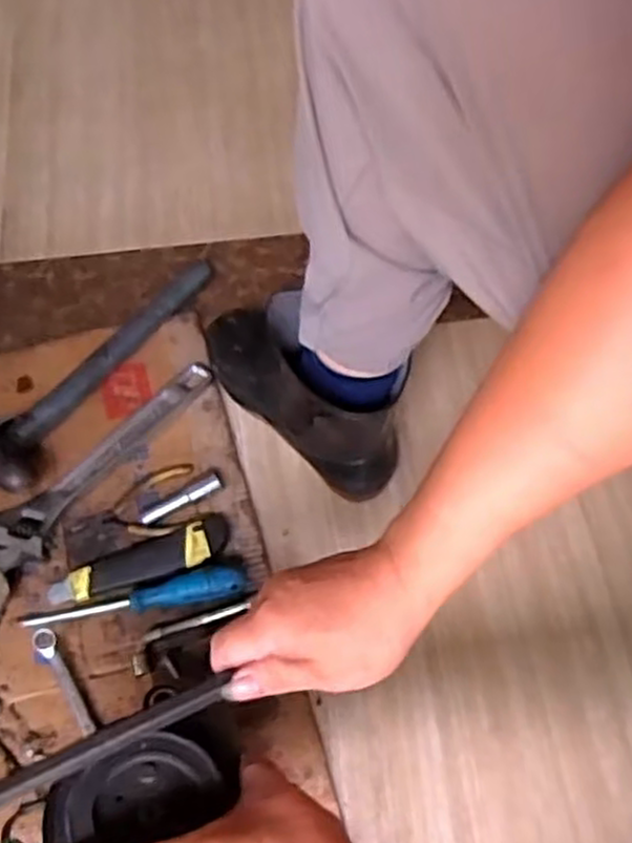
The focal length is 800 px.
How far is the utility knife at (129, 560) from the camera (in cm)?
71.3
